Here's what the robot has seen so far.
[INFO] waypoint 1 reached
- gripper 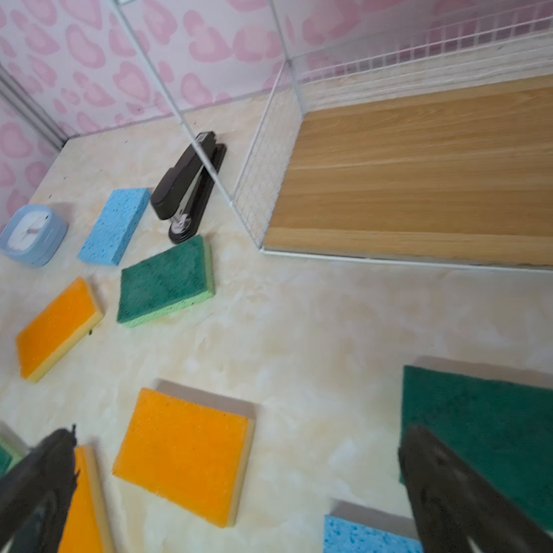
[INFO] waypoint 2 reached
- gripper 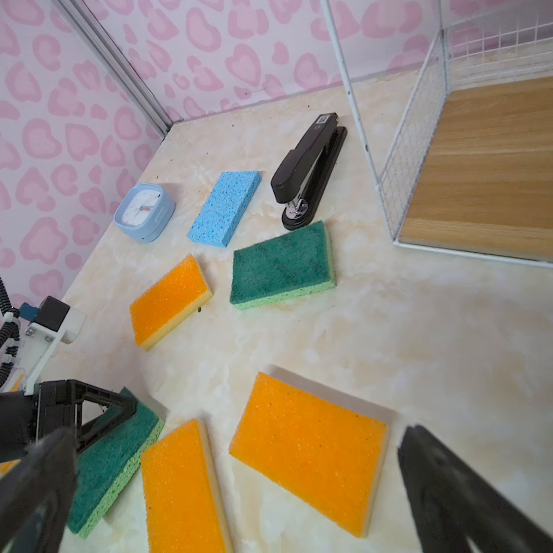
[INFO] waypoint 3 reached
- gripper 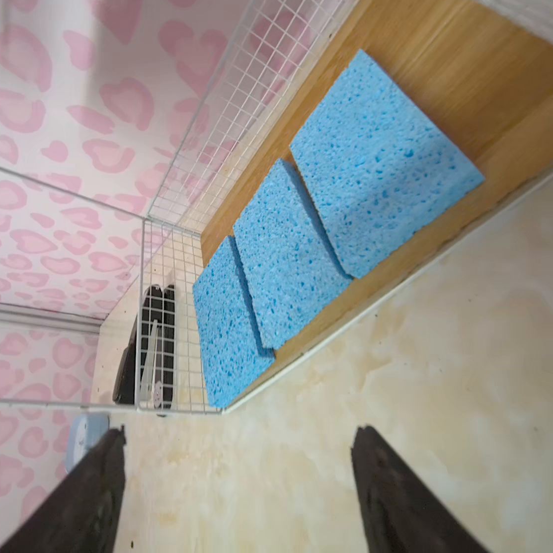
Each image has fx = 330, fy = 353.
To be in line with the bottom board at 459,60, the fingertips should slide 12 centimeters right.
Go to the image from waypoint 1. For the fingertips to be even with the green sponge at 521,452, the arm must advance 6 centimeters.
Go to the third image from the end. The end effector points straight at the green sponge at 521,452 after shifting 16 centimeters right and 9 centimeters down.
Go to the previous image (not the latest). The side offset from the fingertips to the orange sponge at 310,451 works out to 6 centimeters right.
